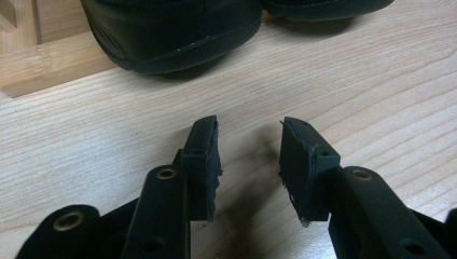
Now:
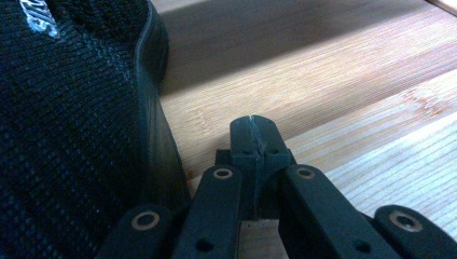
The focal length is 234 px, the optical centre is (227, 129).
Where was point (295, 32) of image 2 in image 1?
out of view
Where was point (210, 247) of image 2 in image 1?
on the gripper
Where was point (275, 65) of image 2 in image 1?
out of view
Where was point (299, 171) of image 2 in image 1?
on the gripper
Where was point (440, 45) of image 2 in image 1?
out of view
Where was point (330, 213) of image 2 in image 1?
on the gripper
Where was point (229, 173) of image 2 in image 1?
on the gripper
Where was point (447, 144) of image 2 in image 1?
out of view
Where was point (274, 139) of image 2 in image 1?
on the gripper
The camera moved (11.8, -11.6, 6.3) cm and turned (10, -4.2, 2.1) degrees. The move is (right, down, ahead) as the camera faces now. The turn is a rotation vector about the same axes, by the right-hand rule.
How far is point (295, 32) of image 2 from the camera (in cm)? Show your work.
In image 1: out of view, so can't triangulate
Depth ≈ 16.8 cm
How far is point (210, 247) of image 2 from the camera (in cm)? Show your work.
In image 1: it moves with the camera, so can't triangulate
Depth ≈ 4.7 cm
